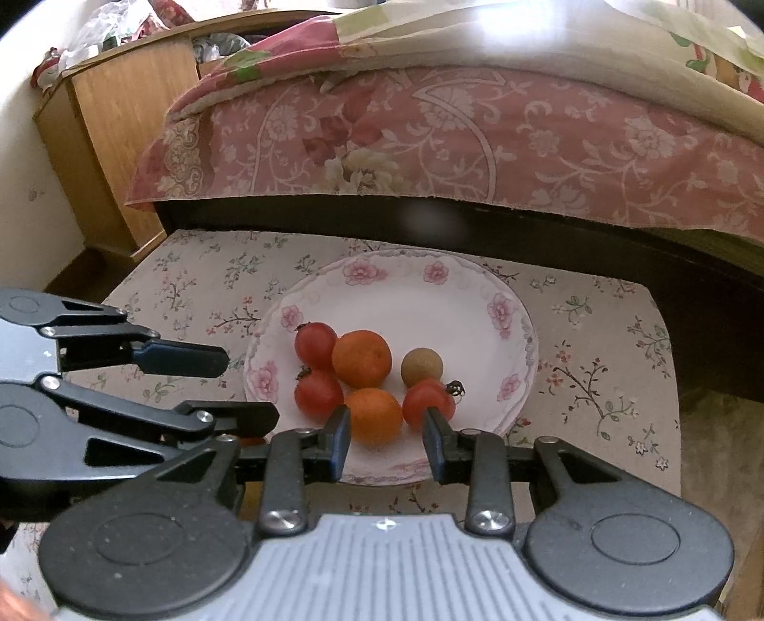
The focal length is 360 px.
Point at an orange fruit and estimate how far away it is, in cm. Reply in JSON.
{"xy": [373, 415], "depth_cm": 18.2}
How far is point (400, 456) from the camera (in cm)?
18.3
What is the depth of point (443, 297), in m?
0.263
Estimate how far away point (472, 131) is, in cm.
24.3
